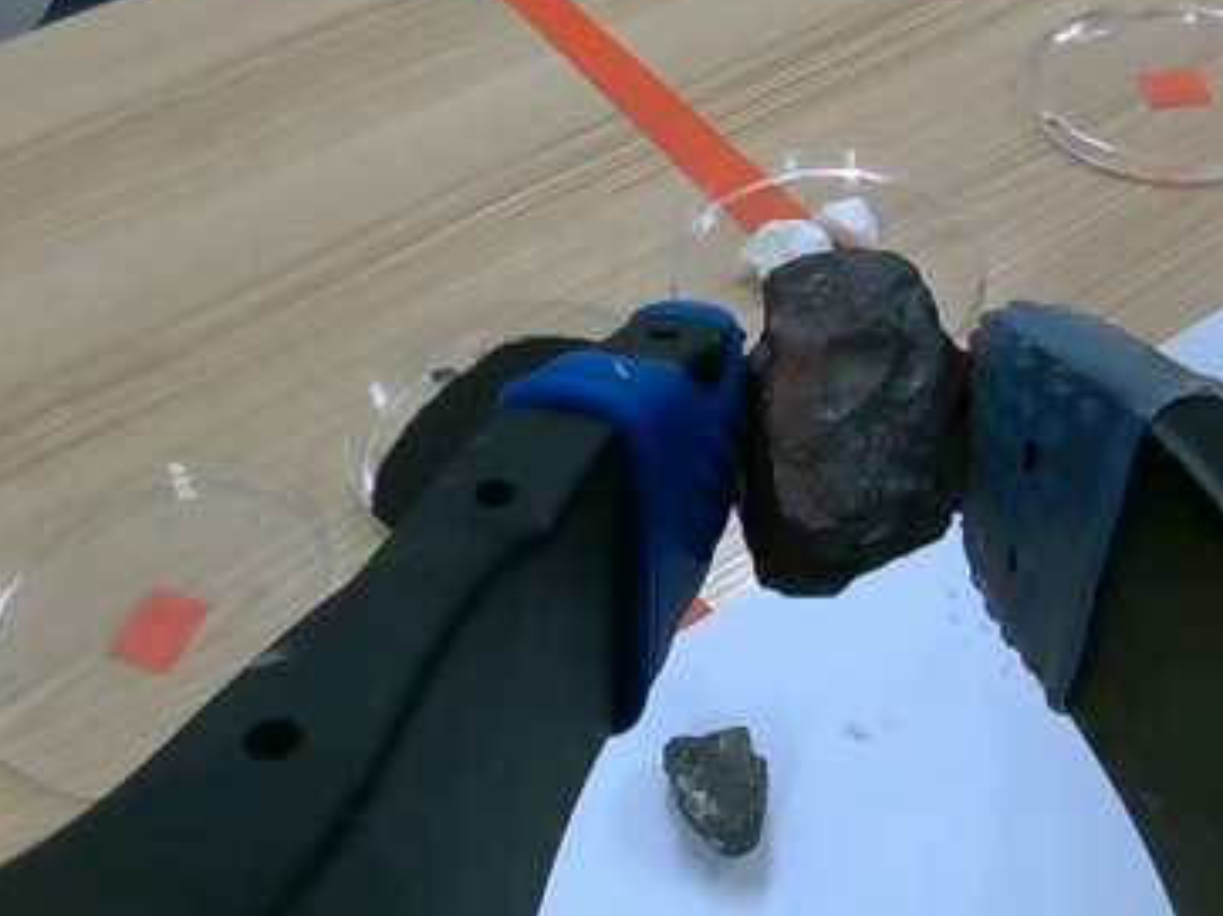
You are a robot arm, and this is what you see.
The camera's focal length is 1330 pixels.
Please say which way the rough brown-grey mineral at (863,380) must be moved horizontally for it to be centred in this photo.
left
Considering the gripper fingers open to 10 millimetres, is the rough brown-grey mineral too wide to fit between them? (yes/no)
yes
